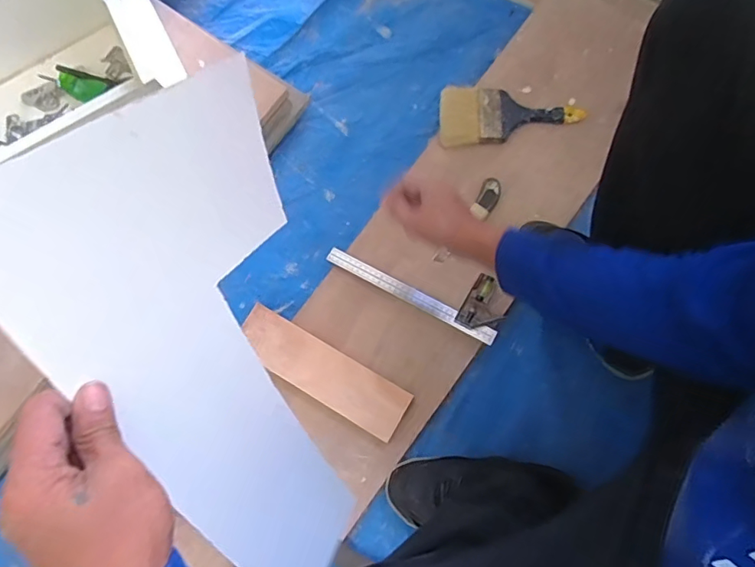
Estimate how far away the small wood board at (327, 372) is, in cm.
81.2
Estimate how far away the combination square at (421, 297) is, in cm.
82.7
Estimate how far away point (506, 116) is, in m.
0.876
